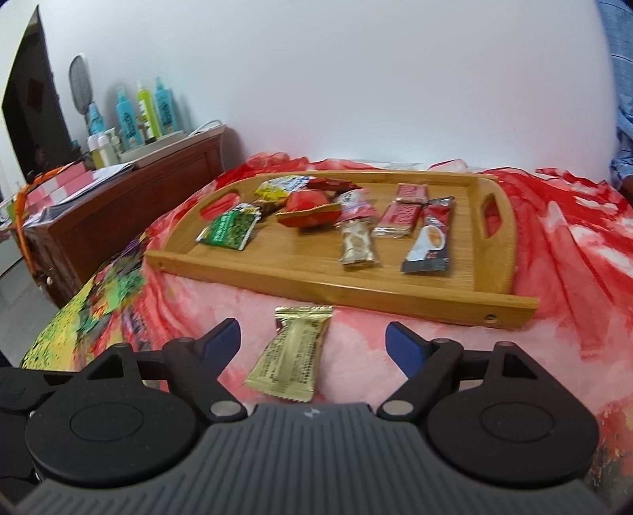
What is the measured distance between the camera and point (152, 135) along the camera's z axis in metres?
0.666

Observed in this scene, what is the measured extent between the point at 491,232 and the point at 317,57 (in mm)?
545

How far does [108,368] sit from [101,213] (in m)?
0.508

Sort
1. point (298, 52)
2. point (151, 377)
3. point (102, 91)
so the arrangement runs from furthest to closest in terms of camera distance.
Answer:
point (102, 91), point (298, 52), point (151, 377)

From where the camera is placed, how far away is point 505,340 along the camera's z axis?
0.158 meters

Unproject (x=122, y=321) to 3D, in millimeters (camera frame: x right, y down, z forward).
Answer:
(-200, 71, 257)

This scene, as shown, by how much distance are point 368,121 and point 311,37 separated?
236 mm

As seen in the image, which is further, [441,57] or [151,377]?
[441,57]

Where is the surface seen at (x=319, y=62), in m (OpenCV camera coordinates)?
(0.013, -0.423, 0.559)

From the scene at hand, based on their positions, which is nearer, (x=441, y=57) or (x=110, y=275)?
(x=110, y=275)

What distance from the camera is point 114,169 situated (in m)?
0.520

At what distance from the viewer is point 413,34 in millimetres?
444

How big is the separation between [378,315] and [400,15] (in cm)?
58.2

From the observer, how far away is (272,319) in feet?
0.730

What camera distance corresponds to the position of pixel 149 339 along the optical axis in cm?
22.8

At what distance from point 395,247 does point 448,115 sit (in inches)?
16.84

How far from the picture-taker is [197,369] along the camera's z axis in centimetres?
7.3

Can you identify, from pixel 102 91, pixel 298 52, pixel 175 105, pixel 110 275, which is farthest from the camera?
pixel 102 91

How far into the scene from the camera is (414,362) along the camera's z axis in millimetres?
99

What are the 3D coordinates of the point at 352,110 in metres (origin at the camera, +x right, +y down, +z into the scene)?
(0.087, -0.315, 0.596)

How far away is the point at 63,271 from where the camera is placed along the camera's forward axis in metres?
0.454

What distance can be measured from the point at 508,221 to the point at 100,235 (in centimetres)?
60.9

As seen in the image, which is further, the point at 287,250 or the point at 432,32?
the point at 432,32
